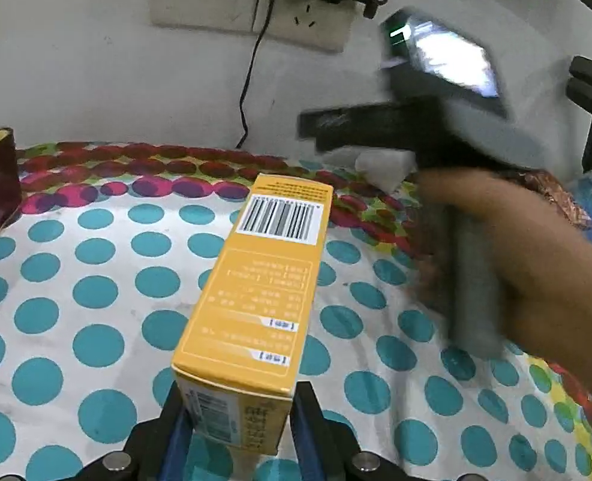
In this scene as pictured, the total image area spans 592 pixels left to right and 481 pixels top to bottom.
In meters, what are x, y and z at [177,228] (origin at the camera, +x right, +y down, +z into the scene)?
(-0.075, -0.008, 0.227)

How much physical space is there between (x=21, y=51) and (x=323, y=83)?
0.942ft

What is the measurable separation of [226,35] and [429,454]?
1.100 ft

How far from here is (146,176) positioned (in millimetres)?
273

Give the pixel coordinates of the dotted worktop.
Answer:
(54, 358)

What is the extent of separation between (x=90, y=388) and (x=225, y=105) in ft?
0.905

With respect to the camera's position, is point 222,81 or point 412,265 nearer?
point 412,265

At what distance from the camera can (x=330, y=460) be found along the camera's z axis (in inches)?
2.72

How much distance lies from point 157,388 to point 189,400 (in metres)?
0.063

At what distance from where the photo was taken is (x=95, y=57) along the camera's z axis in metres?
0.265

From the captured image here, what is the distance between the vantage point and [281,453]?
129 mm

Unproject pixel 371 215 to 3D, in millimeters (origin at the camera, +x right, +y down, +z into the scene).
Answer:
(65, -22, 311)

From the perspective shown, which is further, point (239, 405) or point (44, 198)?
point (44, 198)

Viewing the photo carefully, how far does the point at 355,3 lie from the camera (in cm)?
28.5

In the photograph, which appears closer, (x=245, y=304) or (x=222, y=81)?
(x=245, y=304)

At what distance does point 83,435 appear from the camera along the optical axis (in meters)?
0.109

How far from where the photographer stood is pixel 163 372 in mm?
144

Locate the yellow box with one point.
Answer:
(258,309)

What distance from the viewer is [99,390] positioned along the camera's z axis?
127 mm
